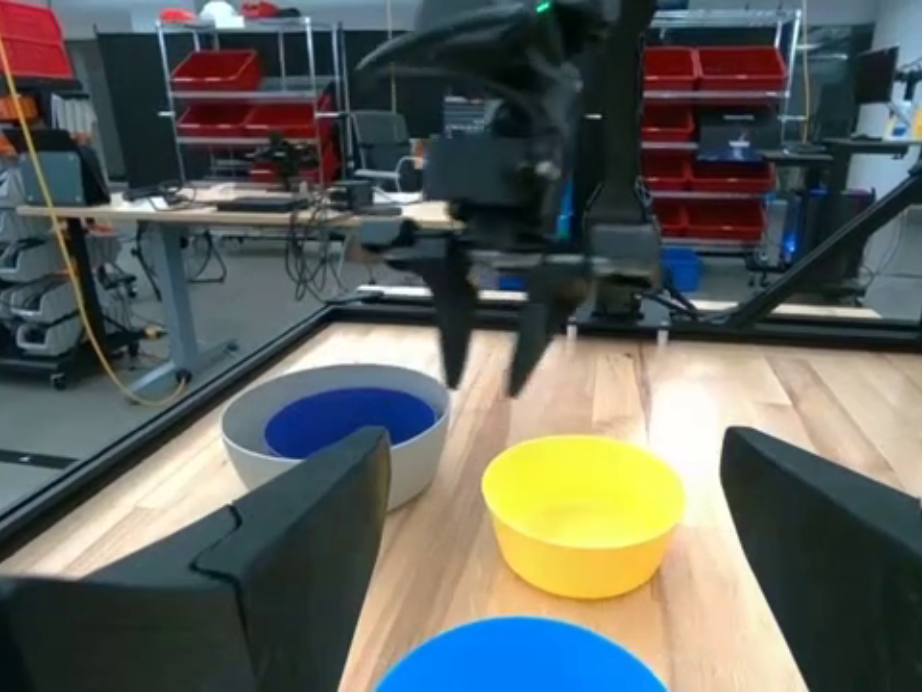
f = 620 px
Query: How far forward along the gripper's pointing direction does the yellow bowl at pixel (582, 493) sit relative to the gripper's fingertips, in millimeters?
Result: approximately 262mm
Query: Left or right of the gripper: the dark blue bowl at pixel (317, 421)?
Result: left
Query: Would the gripper still be short of the dark blue bowl at pixel (317, 421) after advancing 500mm in the direction it points? (yes/no)
Result: no
Query: Would you say the yellow bowl at pixel (582, 493) is left or right of the gripper?
Result: right
Query: How far vertically does the yellow bowl at pixel (582, 493) sit from the gripper's forward line, in the gripper's own frame, in millimeters?
Result: down 175mm
